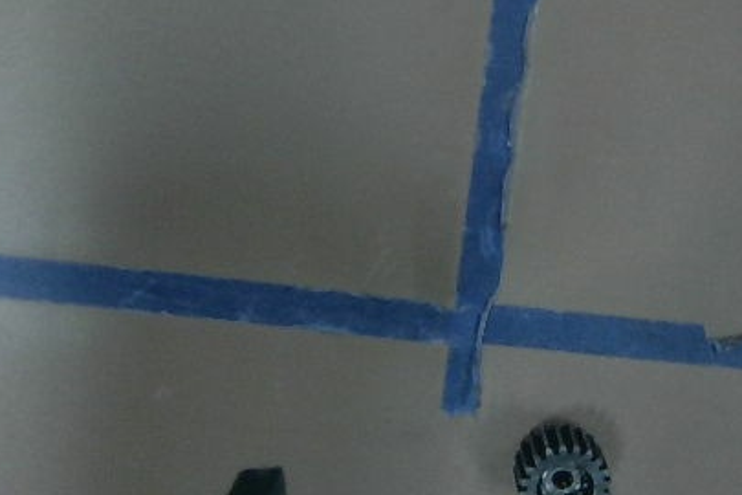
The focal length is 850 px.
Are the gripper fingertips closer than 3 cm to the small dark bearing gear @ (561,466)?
nope
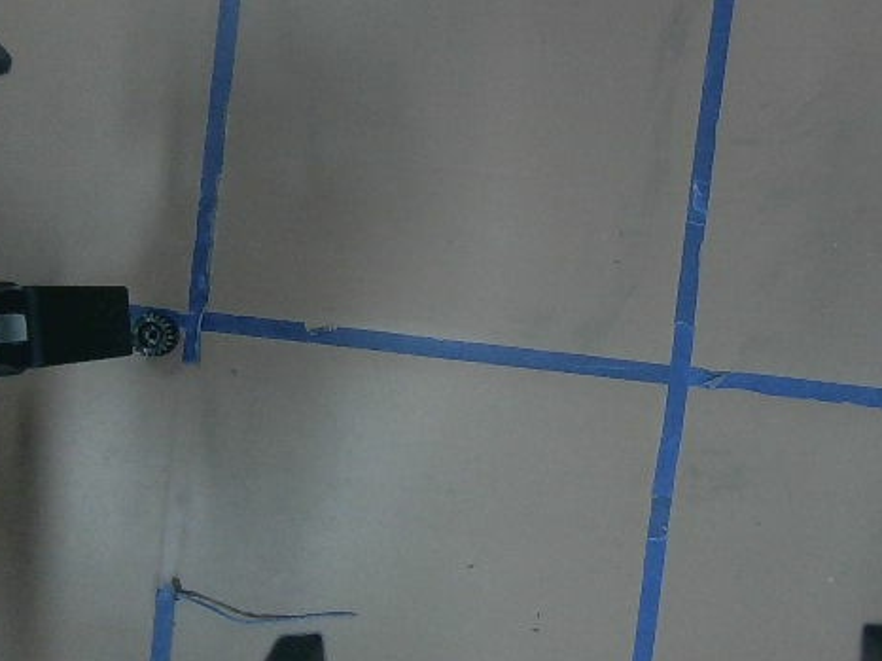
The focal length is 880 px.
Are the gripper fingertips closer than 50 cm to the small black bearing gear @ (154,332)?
yep
